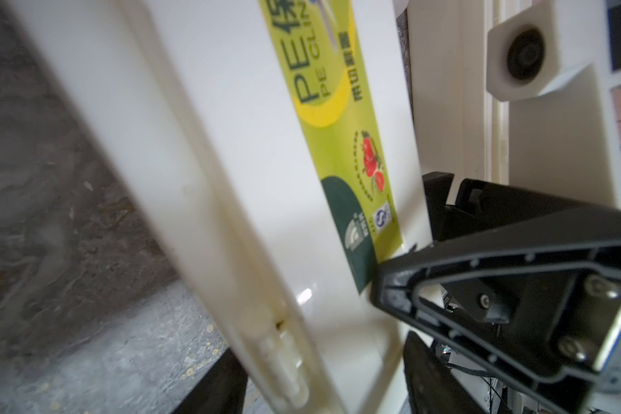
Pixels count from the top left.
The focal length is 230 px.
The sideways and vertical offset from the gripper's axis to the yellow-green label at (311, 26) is 0.1 inches left and 4.0 inches up.
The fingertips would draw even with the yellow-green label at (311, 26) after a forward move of 0.4 inches.
